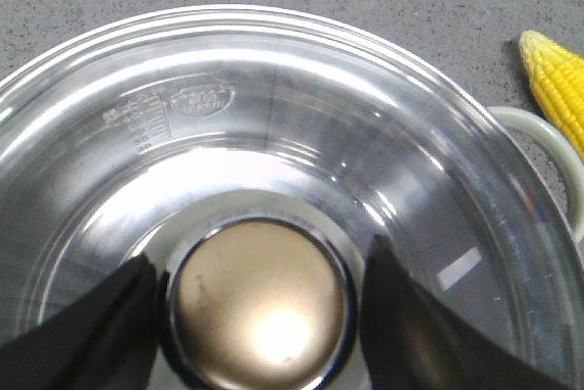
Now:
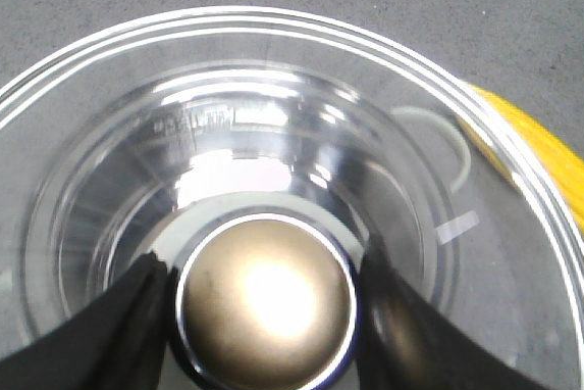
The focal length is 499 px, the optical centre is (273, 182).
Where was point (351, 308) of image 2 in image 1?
moved
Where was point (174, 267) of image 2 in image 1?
moved
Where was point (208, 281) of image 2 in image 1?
moved
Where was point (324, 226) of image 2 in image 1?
moved
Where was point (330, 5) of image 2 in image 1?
out of view
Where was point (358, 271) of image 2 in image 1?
on the gripper
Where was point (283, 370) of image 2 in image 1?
moved
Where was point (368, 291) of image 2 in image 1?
on the gripper
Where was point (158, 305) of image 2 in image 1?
on the gripper
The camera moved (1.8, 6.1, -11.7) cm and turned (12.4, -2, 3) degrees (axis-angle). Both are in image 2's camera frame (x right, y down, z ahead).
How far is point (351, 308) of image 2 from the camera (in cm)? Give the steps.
In image 1: it moved, so can't triangulate
Depth ≈ 10.9 cm
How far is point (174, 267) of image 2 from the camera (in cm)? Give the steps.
In image 1: it moved, so can't triangulate
Depth ≈ 11.4 cm
